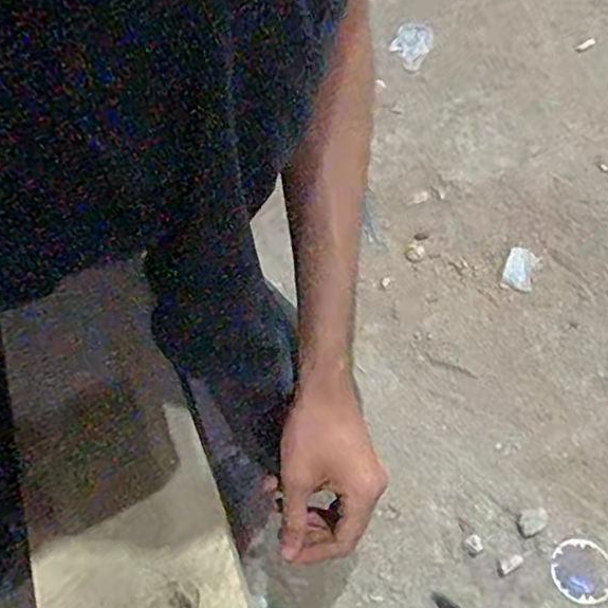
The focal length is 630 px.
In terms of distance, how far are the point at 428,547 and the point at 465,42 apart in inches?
27.91

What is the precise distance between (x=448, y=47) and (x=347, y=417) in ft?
2.158

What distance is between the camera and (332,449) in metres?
0.447

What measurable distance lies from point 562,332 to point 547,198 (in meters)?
0.184

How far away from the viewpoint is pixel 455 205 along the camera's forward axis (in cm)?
75.5

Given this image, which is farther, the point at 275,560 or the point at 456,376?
the point at 456,376

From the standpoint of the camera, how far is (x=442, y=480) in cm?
58.9

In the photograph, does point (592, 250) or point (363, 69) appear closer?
point (363, 69)

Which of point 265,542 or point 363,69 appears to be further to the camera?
point 265,542

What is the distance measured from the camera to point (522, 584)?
1.767ft

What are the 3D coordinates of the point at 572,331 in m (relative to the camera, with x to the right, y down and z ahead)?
(0.287, 0.029, 0.660)

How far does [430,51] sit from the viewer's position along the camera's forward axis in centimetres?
88.5

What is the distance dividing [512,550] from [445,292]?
0.279m

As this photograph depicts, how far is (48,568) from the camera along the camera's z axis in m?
0.446

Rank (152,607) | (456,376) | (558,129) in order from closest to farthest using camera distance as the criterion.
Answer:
(152,607)
(456,376)
(558,129)

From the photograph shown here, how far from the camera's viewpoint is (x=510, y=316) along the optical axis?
67.6 cm

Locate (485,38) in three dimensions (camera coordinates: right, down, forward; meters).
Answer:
(0.268, -0.389, 0.923)

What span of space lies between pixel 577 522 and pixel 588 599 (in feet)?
0.209

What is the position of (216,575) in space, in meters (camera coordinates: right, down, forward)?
(-0.060, 0.188, 0.432)

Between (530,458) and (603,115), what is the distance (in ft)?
1.612

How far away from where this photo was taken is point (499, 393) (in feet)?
2.080

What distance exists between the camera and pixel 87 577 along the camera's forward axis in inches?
17.35

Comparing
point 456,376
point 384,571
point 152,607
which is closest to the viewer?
point 152,607
